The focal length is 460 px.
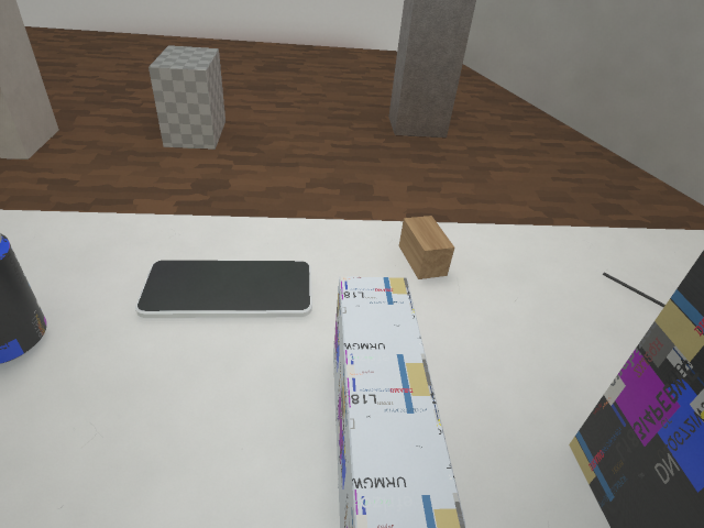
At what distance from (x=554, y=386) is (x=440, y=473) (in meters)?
0.202

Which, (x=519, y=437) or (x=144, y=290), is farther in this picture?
(x=144, y=290)

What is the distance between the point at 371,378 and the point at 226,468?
0.126 m

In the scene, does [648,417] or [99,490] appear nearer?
[648,417]

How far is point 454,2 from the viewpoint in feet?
8.122

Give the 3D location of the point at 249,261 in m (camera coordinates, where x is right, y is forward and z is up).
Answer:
(-0.105, 0.471, 0.003)

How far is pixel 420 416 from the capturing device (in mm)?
254

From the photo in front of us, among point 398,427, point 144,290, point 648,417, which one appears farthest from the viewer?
point 144,290

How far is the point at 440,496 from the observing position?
22.1cm

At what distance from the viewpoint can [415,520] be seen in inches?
8.31

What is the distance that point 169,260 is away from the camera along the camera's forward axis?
463mm

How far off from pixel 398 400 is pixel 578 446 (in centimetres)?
16.4

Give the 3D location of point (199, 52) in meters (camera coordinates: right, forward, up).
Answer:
(-0.834, 2.538, 1.159)

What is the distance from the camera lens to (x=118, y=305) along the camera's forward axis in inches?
16.56

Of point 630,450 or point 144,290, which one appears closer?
point 630,450

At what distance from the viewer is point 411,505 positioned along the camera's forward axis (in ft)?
0.710

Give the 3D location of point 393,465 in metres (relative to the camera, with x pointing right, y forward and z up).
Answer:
(0.021, 0.231, -0.100)

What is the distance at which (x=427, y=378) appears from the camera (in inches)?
10.80

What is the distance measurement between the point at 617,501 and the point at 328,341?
0.235m

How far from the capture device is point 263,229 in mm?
531

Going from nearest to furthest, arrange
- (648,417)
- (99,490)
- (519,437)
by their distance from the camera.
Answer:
(648,417)
(99,490)
(519,437)

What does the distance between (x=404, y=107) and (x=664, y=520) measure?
2.786 metres

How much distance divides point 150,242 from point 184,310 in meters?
0.126
